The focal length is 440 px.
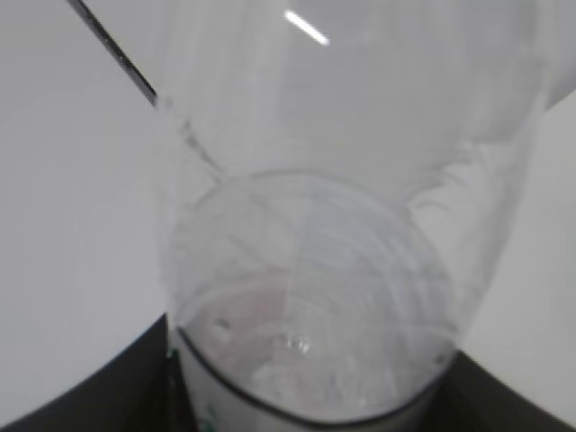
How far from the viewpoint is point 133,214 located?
34.1cm

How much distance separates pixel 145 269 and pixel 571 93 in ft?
1.367

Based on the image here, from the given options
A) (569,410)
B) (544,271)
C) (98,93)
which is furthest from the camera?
(98,93)

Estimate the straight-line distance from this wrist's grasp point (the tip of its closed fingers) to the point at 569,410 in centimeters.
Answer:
16.6

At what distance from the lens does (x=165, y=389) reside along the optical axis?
88 mm

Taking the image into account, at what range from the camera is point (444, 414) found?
79mm

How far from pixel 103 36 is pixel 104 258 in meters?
0.165

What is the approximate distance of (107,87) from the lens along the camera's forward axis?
0.306 metres

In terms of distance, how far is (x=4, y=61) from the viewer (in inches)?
11.23

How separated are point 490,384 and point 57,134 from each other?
0.310 metres

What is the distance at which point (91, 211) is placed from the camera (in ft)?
1.092

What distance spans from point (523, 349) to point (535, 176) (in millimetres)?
159

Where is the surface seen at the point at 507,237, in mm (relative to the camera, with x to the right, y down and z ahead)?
(154, 25, 313)

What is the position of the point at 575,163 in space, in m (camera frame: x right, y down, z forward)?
(0.216, -0.028, 0.335)

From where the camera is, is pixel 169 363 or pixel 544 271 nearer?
pixel 169 363

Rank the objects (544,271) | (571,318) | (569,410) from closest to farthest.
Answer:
(569,410), (571,318), (544,271)

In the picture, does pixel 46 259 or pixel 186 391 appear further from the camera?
pixel 46 259

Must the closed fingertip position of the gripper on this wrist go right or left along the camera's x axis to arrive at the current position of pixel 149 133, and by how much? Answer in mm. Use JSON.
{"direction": "left", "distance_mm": 103}

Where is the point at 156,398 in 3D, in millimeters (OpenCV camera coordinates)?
(-24, 36, 81)

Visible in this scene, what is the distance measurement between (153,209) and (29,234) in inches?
3.51

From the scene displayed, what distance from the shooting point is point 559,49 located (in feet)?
1.327

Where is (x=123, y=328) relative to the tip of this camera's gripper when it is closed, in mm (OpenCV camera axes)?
(-141, 76, 255)

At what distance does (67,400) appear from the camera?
0.235 ft

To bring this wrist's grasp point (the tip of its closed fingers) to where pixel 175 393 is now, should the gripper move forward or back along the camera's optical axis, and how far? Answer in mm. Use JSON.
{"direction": "back", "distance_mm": 27}

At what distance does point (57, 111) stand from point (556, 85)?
1.385ft

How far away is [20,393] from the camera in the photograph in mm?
374
